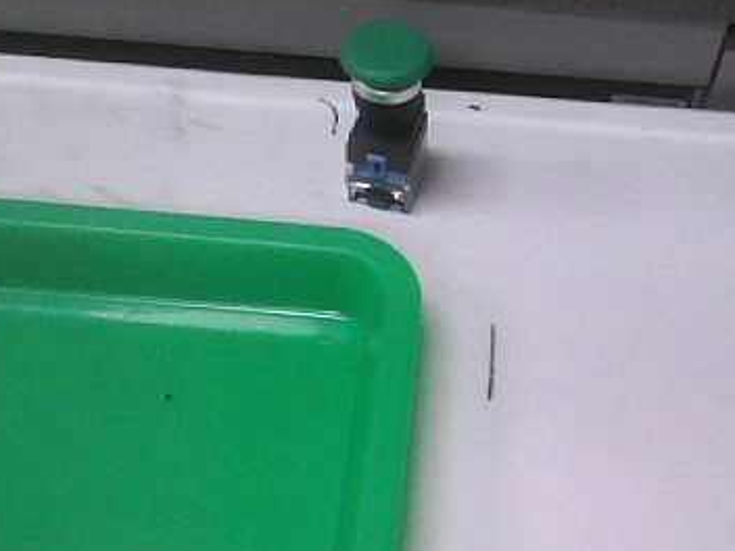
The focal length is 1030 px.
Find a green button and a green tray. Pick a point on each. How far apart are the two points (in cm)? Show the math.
Green button: pixel (387, 53), depth ≈ 41.5 cm
Green tray: pixel (63, 399), depth ≈ 39.1 cm
Difference across the image ≈ 18.4 cm
Depth difference = 41.5 - 39.1 = 2.4 cm
Distance = √(difference across the image² + depth difference²) = √(18.4² + 2.4²) = 18.6 cm
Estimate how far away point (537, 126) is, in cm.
50.9
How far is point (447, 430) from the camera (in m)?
0.40
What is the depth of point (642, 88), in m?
0.53
